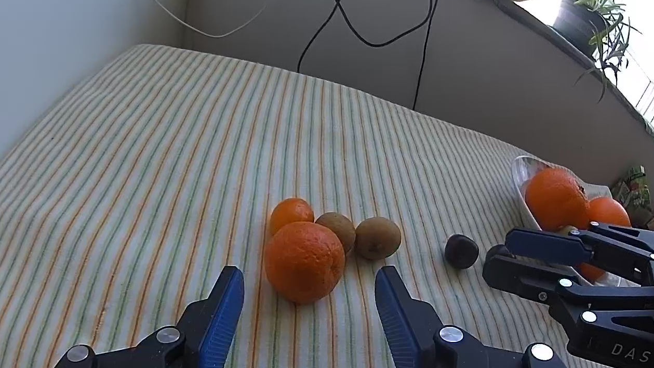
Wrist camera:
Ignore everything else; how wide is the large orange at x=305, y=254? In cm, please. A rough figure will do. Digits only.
4
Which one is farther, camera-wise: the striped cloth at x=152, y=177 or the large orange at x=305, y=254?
striped cloth
